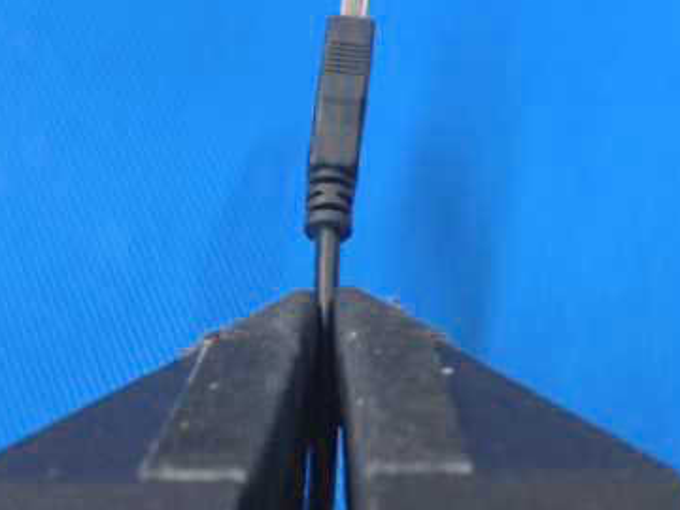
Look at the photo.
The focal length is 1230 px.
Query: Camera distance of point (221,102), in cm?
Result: The camera is 21.5 centimeters from point (221,102).
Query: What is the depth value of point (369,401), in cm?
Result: Roughly 10.0 centimeters.
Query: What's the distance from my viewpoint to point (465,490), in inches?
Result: I'd say 3.2 inches.
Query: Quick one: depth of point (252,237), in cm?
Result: Estimated at 20.3 centimeters.
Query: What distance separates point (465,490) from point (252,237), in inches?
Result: It comes to 5.0 inches.
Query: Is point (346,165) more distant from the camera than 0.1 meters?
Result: Yes.
